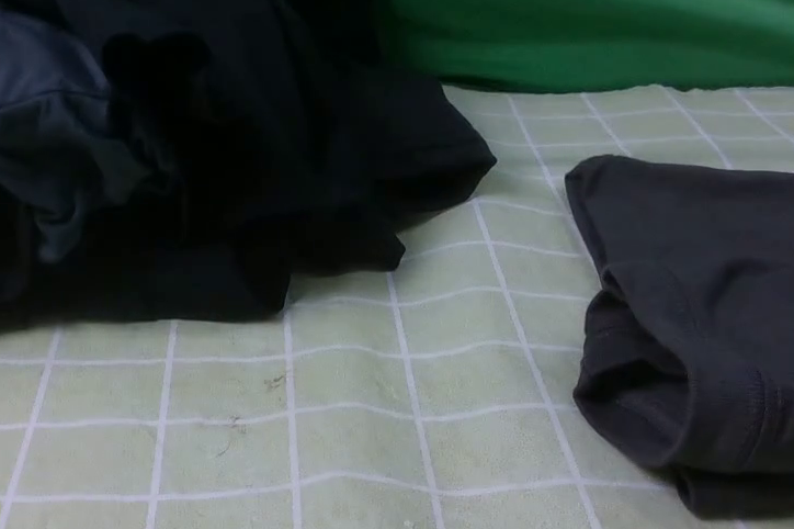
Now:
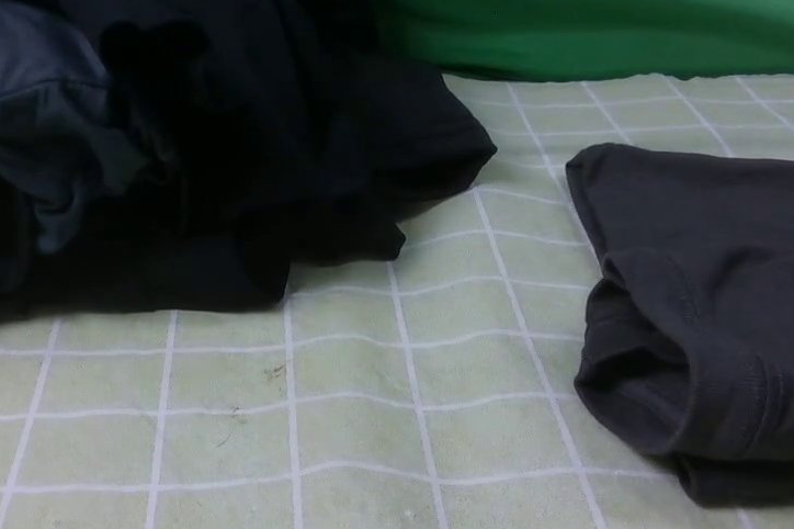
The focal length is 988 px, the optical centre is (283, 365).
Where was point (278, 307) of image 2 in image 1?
[277, 317]
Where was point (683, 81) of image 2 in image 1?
[682, 93]
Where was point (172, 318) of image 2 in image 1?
[172, 328]
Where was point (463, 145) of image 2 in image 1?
[462, 156]
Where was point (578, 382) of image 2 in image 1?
[577, 393]
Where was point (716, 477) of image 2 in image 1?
[715, 490]
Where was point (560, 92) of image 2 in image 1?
[560, 104]
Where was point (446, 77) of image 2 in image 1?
[446, 88]
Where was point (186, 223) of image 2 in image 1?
[187, 233]
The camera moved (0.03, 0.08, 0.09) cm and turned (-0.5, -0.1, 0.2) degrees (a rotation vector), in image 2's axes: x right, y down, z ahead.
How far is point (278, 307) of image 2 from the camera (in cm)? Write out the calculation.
Same point in image 1: (277, 317)
Lens distortion: small
Without the rotation = (277, 317) rotated by (0.5, 0.1, -0.2) degrees = (279, 308)
Shift in x = 279 − 278 = 1 px, too small to triangulate
Estimated depth ≈ 41.7 cm
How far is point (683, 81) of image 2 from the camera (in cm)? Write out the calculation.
Same point in image 1: (682, 93)
Lens distortion: small
Without the rotation = (682, 93) rotated by (0.5, 0.1, -0.2) degrees = (684, 82)
Shift in x = 684 − 683 = 1 px, too small to triangulate
Estimated depth ≈ 60.7 cm
